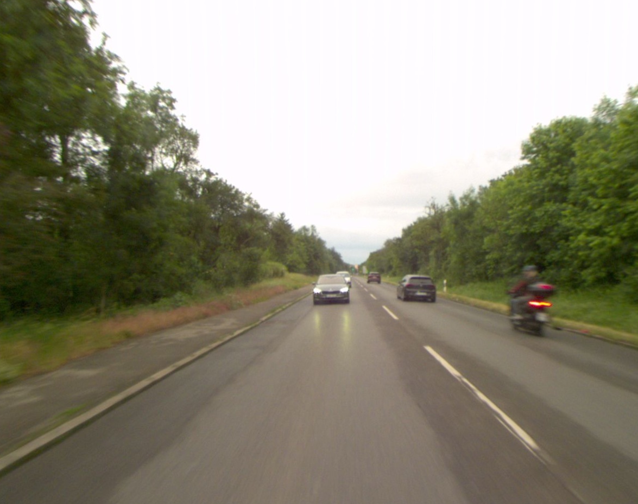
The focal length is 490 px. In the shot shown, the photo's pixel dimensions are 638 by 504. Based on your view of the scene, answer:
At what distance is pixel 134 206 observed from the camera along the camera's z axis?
1514 centimetres

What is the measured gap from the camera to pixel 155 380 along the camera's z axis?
7.74 m

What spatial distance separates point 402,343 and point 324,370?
10.7 ft

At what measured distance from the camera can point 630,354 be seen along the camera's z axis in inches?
378

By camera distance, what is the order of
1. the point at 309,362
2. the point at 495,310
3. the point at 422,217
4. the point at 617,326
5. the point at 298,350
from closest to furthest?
the point at 309,362
the point at 298,350
the point at 617,326
the point at 495,310
the point at 422,217

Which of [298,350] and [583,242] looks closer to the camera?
[298,350]

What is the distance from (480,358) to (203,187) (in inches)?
1087

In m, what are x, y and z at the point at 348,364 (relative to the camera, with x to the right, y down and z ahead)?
(0.56, 2.04, 8.78)

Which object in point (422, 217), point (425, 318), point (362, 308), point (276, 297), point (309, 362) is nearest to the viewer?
point (309, 362)

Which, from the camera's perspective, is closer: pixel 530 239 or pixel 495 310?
pixel 495 310

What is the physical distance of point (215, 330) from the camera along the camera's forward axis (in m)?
14.1

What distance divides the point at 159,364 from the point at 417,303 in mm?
17145

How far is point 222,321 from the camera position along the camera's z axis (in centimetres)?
1588

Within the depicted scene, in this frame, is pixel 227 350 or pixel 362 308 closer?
pixel 227 350

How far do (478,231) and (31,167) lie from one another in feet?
103

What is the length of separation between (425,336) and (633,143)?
41.2 feet

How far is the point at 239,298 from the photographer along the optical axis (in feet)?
70.9

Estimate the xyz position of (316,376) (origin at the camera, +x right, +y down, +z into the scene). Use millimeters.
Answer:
(-14, 1985, 7759)

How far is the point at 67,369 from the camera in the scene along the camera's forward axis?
27.7ft

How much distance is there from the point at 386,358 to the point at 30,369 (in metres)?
5.92

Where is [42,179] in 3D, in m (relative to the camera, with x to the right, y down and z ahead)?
(-6.25, -1.62, 11.69)

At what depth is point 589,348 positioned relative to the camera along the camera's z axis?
1043 cm

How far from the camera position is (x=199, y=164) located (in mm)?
35888
